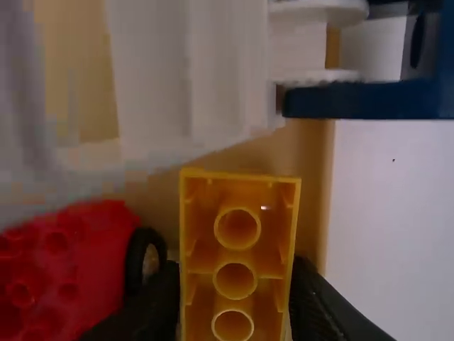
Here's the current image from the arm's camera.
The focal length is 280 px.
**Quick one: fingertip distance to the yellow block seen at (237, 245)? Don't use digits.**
Two centimetres.

